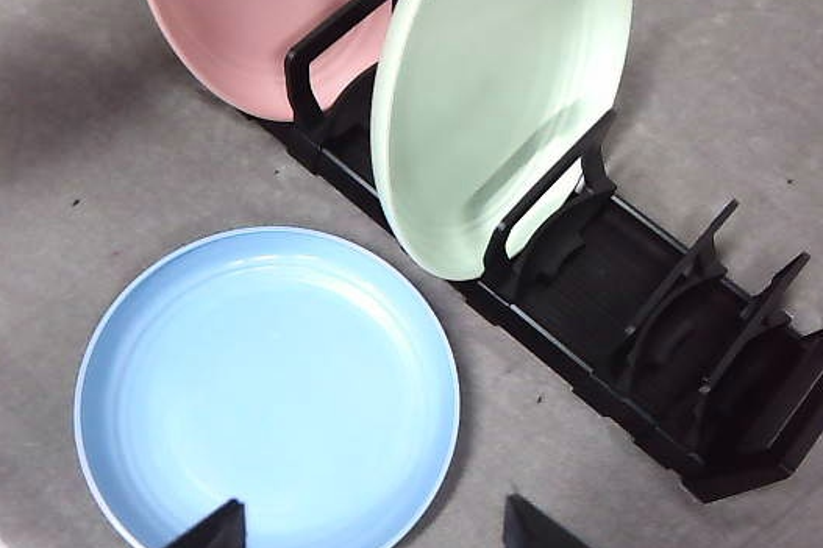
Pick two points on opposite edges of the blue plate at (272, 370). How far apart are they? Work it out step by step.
Actual span ≈ 19.9 cm
Edge pixels: (92, 340), (444, 472)
Span in the image = √((444 - 92)² + (472 - 340)²) = 376 px
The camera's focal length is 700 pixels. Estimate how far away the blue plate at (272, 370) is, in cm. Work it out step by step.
Depth = focal length × actual span / span in the image = 700 × 19.9 / 376 = 37.0 cm
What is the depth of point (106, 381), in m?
0.377
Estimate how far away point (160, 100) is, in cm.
46.1
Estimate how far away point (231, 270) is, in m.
0.407
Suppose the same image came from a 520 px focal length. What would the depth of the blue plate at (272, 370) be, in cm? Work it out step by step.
Depth = focal length × actual span / span in the image = 520 × 19.9 / 376 = 27.5 cm
